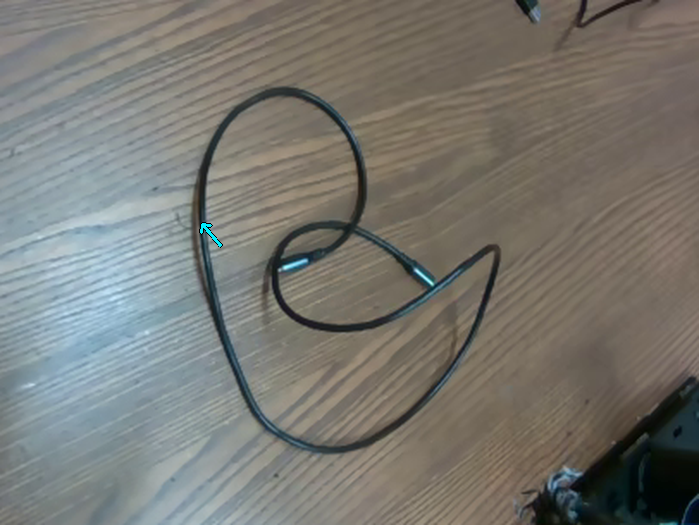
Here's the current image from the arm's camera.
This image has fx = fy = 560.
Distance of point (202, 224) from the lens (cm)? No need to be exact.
38
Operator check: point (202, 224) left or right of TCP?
left
